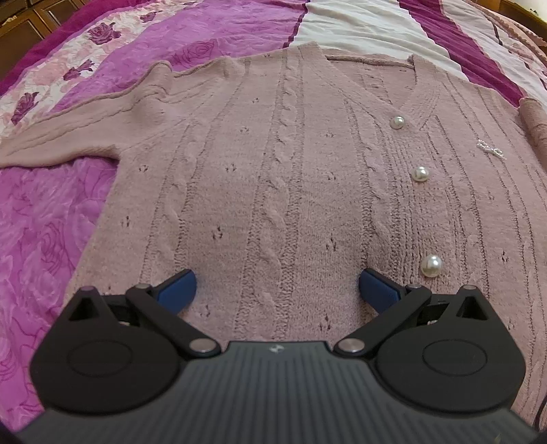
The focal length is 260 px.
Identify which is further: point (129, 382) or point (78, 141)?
point (78, 141)

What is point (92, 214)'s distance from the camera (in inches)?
6.57

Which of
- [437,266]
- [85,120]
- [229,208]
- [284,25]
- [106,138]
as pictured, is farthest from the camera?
[284,25]

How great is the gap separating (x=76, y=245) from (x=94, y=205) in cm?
3.8

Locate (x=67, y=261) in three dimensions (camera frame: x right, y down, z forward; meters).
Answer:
(-0.165, 0.041, 0.146)

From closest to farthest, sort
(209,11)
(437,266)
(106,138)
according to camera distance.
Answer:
(437,266) → (106,138) → (209,11)

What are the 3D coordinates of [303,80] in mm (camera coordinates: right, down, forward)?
(29, -145, 256)

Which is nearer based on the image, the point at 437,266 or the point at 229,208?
the point at 437,266

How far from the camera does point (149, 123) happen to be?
0.22 metres

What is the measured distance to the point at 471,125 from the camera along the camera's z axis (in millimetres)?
205

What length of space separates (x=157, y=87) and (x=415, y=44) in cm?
42.0

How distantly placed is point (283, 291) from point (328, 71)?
25.3 centimetres

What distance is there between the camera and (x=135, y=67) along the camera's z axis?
341 millimetres

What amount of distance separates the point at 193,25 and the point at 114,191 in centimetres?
50.0

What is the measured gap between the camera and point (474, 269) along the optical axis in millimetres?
126

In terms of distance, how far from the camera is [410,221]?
5.84 inches

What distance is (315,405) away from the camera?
40mm

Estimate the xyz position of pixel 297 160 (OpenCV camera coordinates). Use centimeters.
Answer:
(1.4, -3.7, 18.6)

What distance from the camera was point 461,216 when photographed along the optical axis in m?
0.15

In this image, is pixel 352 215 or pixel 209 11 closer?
pixel 352 215

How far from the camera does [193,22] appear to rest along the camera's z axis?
18.36 inches
